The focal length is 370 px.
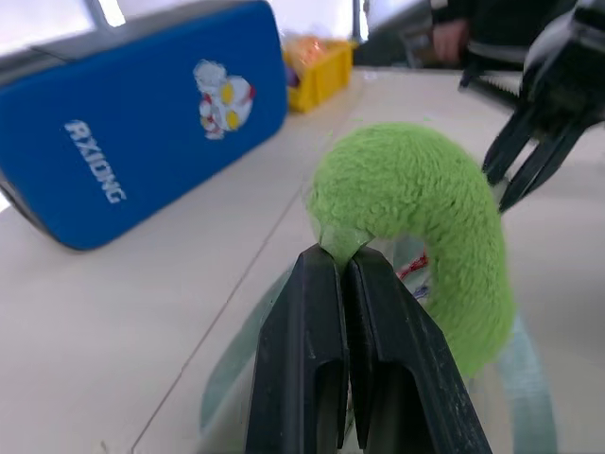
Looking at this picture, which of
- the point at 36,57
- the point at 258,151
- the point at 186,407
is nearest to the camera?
the point at 186,407

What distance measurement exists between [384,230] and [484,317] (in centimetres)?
3.5

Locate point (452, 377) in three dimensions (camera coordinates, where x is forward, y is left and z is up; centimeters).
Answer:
(6.0, -2.4, -2.4)

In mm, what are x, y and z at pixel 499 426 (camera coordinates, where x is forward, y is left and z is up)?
(234, -124, -126)

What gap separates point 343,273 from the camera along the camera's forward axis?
0.084 metres

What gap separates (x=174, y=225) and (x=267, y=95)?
22.5cm

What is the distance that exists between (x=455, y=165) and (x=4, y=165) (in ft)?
1.239

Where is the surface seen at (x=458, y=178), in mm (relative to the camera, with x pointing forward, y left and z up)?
(88, -37, 12)

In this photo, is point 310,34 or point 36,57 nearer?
point 36,57

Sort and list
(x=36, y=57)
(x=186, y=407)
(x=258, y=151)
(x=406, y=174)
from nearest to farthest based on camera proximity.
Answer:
(x=406, y=174) → (x=186, y=407) → (x=36, y=57) → (x=258, y=151)

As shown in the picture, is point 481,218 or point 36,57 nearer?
point 481,218

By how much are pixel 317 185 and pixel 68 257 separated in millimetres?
412

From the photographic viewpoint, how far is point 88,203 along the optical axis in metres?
0.381

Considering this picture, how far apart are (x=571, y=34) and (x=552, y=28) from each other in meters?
0.021

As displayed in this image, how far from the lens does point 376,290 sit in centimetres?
7.1

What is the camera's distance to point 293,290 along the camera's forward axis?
0.072 meters

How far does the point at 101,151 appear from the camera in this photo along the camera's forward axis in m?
0.371

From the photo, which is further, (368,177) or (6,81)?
(6,81)

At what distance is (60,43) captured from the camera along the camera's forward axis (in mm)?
377

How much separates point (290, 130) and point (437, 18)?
55.2 cm

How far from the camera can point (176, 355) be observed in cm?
30.1

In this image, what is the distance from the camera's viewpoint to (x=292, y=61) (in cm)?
62.1

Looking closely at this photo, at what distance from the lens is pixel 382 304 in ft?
0.223
